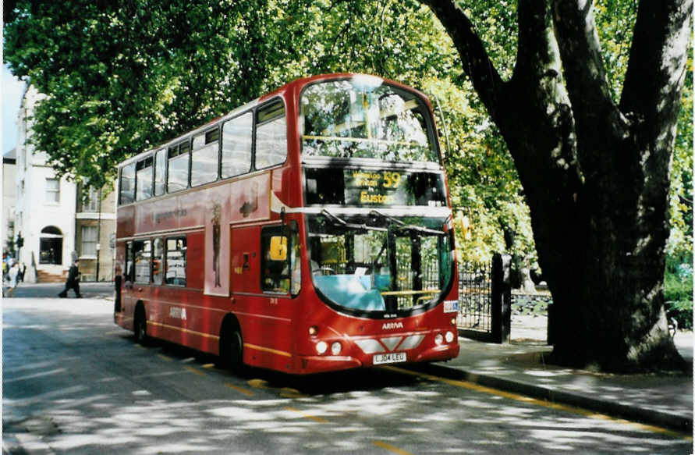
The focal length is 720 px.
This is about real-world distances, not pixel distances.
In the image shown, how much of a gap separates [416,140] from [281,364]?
349cm

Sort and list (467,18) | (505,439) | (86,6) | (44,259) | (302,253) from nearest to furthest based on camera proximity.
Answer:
(505,439)
(302,253)
(467,18)
(86,6)
(44,259)

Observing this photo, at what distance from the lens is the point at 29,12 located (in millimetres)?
10336

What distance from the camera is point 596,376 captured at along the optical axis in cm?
959

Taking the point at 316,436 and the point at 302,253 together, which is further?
the point at 302,253

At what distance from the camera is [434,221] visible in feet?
31.8

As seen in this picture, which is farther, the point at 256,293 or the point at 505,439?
the point at 256,293

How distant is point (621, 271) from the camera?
32.0ft

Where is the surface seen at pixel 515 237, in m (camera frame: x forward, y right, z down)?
(21.62, 5.02, 0.30)

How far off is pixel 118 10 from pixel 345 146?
6.49 m

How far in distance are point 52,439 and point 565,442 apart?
482 centimetres

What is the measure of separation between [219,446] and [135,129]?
20.5 metres

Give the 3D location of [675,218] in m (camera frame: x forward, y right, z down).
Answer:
(19.91, 9.05, -0.24)

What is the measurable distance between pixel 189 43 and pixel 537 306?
375 inches

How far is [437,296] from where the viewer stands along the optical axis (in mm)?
9695

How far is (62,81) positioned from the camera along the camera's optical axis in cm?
1456

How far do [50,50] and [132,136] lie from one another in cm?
1342

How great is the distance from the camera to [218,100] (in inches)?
957

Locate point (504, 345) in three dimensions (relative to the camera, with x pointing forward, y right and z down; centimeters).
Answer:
(1329, 289, 217)

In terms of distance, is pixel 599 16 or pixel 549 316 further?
pixel 599 16

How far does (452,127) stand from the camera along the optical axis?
65.7 ft

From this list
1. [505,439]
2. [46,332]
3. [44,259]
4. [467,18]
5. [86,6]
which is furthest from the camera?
[44,259]

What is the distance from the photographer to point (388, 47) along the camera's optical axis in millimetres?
19609
